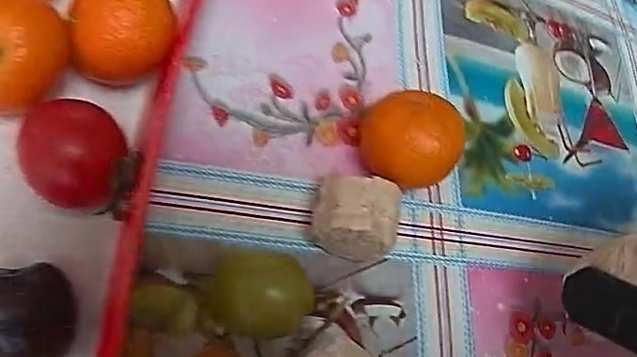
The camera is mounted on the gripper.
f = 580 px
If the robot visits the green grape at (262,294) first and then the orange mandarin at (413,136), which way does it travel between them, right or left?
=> right
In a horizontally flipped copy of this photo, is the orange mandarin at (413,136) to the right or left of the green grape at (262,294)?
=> left
